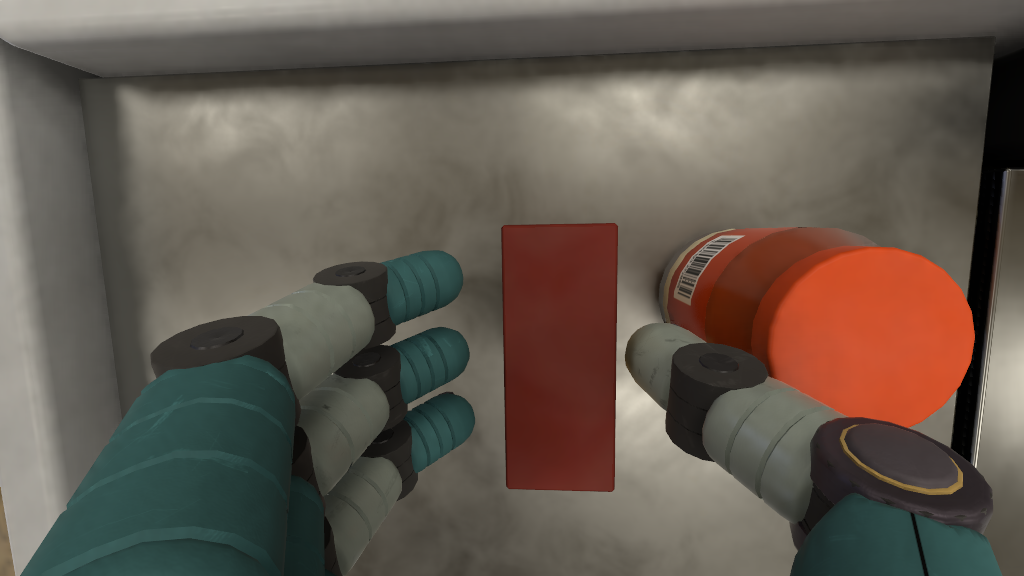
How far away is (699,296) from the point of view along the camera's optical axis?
23.8cm

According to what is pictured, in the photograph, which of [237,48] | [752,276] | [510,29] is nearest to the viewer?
[752,276]

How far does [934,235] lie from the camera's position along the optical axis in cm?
30.8

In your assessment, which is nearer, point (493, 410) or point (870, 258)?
point (870, 258)

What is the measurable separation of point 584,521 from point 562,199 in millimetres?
256

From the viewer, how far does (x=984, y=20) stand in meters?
0.270

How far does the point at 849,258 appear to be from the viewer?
17.2cm

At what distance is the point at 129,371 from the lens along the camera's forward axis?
0.367 m

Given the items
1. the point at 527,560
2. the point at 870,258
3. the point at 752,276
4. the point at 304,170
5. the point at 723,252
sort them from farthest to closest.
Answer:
1. the point at 527,560
2. the point at 304,170
3. the point at 723,252
4. the point at 752,276
5. the point at 870,258

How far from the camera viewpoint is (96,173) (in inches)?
13.71

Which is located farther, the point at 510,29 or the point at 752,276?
the point at 510,29

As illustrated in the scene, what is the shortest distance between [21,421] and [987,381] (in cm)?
69.5

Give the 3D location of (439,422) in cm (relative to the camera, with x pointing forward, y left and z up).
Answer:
(19.9, 3.3, -6.1)

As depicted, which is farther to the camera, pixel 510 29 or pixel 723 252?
pixel 510 29

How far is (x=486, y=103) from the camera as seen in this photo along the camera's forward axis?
32.0 cm

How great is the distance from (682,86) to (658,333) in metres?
0.213

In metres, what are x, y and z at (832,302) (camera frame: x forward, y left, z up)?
(0.174, -0.127, -0.006)

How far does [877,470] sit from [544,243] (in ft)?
0.381

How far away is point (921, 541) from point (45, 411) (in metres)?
0.482

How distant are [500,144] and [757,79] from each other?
0.602 ft

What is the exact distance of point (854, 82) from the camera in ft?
0.984

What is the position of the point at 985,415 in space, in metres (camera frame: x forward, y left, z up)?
(0.317, -0.341, -0.092)

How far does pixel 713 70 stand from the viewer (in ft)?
1.003
